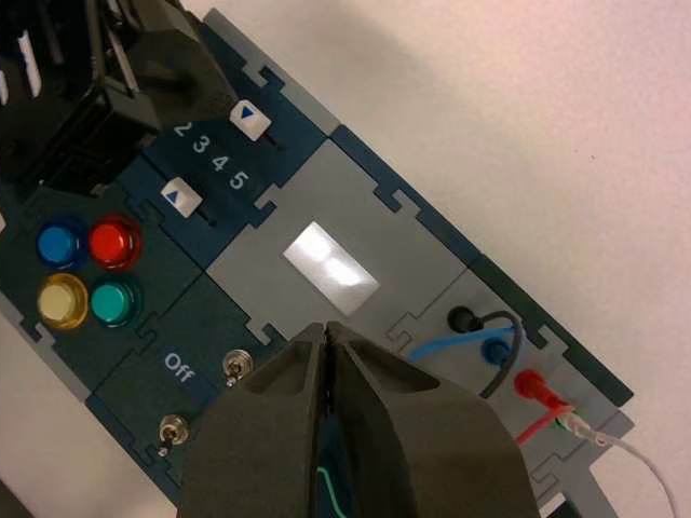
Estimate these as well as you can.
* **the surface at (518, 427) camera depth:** 0.24 m
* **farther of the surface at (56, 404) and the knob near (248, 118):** the surface at (56, 404)
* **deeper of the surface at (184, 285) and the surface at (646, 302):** the surface at (646, 302)
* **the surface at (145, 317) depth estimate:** 0.25 m
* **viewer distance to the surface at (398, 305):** 0.24 m
